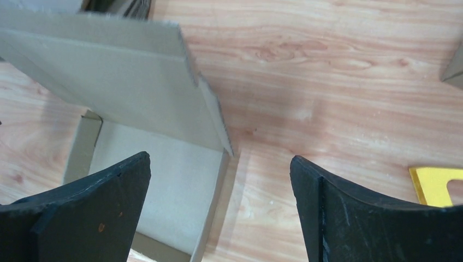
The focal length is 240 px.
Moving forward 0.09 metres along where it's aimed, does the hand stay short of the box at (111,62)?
No.

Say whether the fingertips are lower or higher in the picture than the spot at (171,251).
Higher.

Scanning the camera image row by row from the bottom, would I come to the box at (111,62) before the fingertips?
No.

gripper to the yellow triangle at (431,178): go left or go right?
Right.

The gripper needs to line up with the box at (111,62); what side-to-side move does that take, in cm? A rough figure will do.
8 centimetres to the left.

